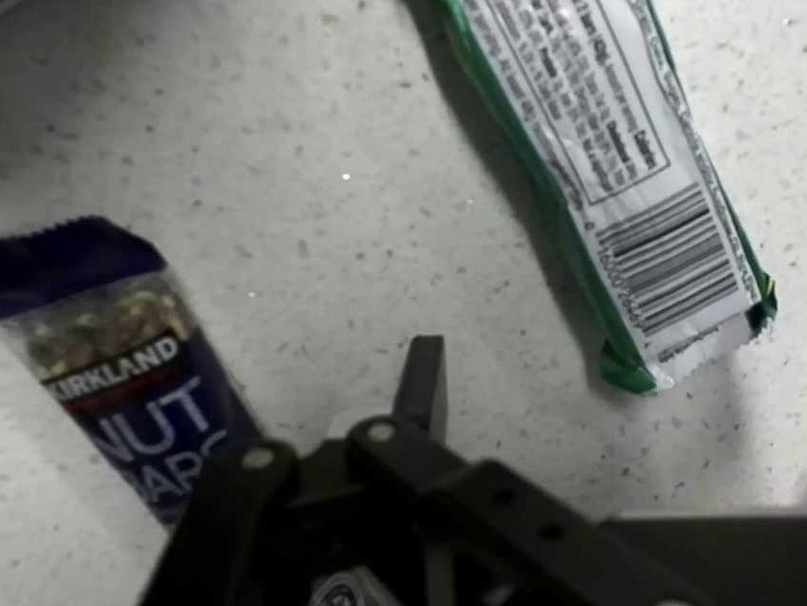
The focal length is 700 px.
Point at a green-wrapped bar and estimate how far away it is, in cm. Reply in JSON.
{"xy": [596, 175], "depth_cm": 14.7}
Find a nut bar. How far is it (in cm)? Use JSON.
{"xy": [123, 367], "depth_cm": 15.0}
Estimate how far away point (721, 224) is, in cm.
15.5
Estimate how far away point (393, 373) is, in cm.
18.6
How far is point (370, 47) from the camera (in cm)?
15.3
